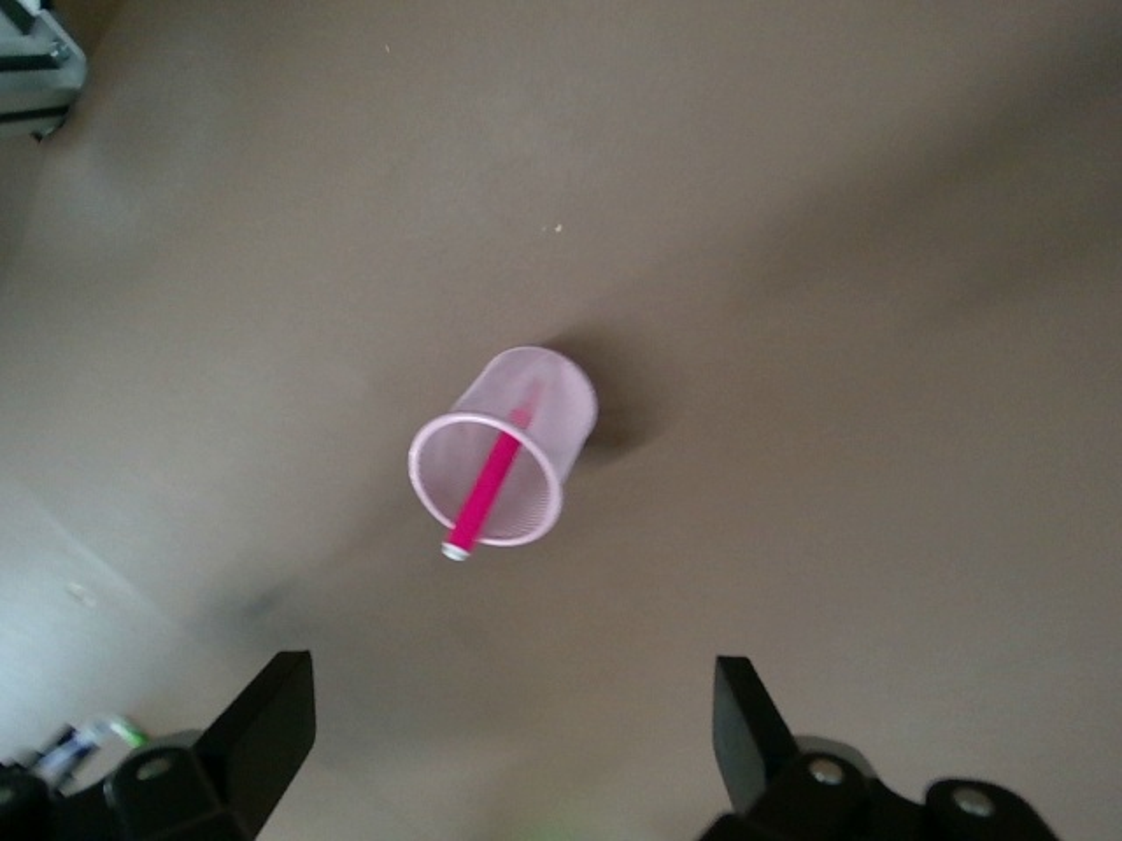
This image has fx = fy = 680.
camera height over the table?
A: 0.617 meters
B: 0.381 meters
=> B
